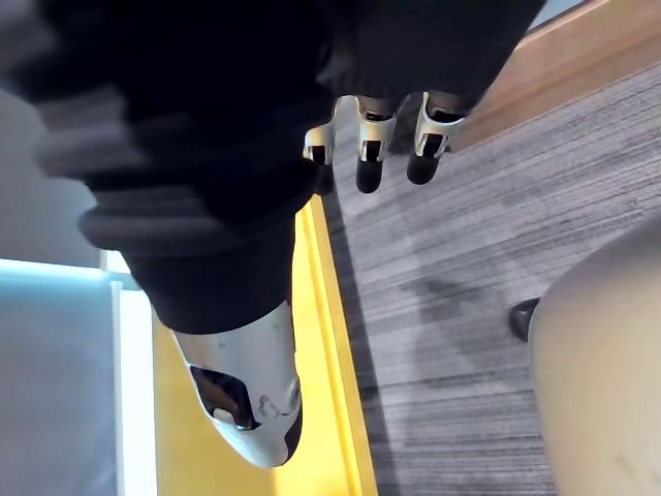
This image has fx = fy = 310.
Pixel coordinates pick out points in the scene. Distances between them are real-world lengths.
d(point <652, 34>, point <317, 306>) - 0.649 m
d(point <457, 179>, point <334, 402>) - 0.479 m
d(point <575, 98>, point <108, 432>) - 1.312 m
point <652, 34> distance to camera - 0.449 m
